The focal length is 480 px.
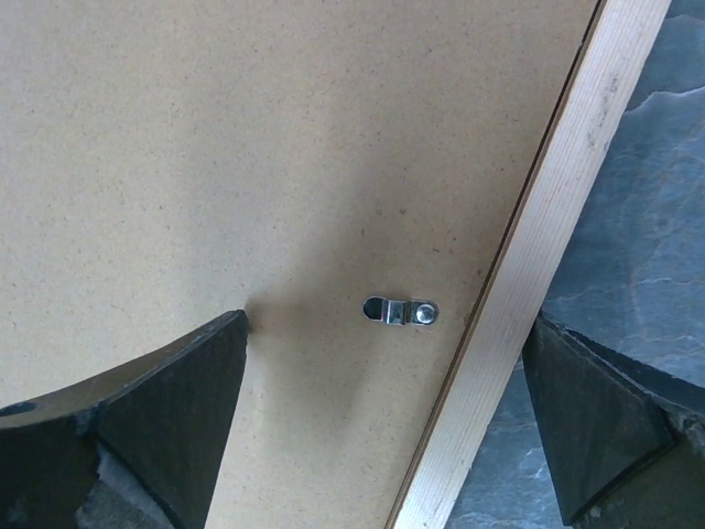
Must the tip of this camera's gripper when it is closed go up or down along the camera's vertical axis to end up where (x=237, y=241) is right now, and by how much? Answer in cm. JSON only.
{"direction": "up", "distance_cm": 2.5}

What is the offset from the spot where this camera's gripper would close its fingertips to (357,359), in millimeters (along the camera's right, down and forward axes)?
(-7, 14, 7)

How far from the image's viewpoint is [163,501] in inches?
3.78

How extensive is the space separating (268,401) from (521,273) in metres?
0.09

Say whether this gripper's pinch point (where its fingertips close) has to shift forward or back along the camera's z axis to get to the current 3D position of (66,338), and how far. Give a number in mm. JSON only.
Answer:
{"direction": "forward", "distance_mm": 23}

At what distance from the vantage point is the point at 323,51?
0.14 meters

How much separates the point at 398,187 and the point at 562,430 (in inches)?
3.20

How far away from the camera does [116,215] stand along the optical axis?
16.2 centimetres

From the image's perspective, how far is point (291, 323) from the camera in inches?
6.22

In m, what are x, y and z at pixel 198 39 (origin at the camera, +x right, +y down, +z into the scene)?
(-0.047, -0.069, 0.150)

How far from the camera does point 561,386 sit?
10.9cm

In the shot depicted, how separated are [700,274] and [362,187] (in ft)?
0.35

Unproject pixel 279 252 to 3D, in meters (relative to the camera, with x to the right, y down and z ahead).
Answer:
(-0.023, -0.004, 0.155)

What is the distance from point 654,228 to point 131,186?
16.6 centimetres

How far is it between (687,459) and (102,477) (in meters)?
0.09

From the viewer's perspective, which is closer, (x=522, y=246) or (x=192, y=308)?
(x=522, y=246)

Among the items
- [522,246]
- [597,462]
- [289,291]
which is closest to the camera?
[597,462]

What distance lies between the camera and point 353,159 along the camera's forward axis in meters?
0.15

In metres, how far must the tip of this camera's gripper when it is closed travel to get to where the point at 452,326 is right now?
0.02

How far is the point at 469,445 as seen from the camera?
0.14 meters

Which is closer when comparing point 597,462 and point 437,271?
point 597,462

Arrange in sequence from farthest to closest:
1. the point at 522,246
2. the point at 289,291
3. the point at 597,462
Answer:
the point at 289,291, the point at 522,246, the point at 597,462

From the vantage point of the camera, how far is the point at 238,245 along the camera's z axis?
0.16m

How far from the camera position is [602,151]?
122 millimetres

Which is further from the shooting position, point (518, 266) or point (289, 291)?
point (289, 291)

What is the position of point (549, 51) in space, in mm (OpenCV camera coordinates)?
(57, -62, 134)

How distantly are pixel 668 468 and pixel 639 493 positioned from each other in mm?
11
